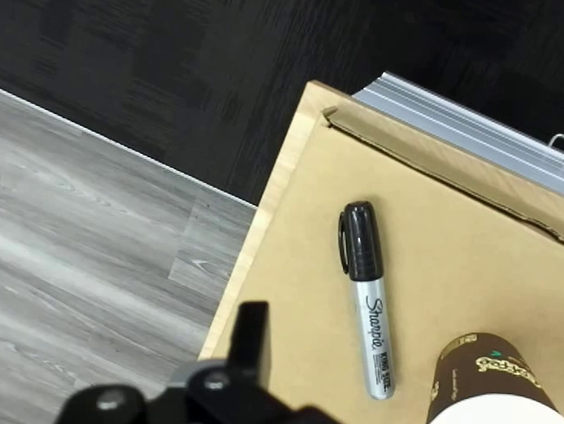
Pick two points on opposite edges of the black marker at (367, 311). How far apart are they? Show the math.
Physical size ~ 13.8 cm
Edge pixels: (353, 203), (379, 399)
Size in pixels = sqrt((379 - 353)**2 + (399 - 203)**2) = 198 px
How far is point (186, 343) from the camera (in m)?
1.575
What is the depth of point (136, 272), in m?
1.521
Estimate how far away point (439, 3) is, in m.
1.227
